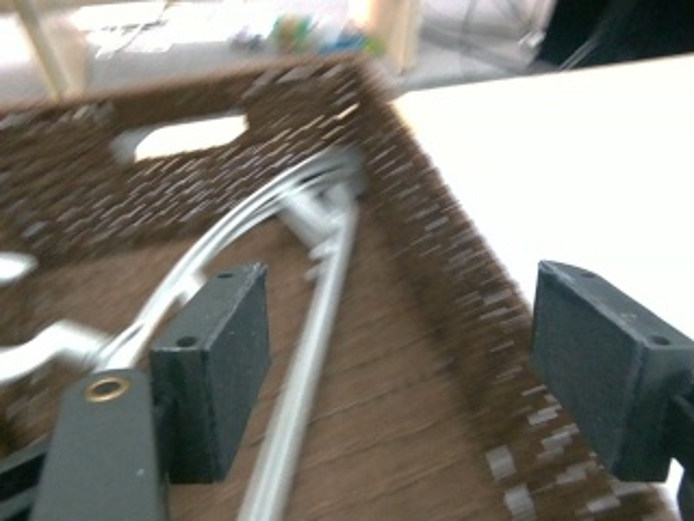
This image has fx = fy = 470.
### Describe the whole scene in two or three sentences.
The blurry view looks down into a brown woven container with a cut-out handle hole, where long, pale grey pieces lie. Two dark grey gripper jaws are spread apart in the foreground. A bright white surface is to the right, and there is a cluttered area with some colourful items in the background.

### Depth to the spot at pixel (614, 150), please. Measure in mm.
464 mm

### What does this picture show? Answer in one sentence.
A robot gripper's two dark jaws are open over a brown woven basket with some pale grey, thin-framed items inside.

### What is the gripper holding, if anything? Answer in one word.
Nothing

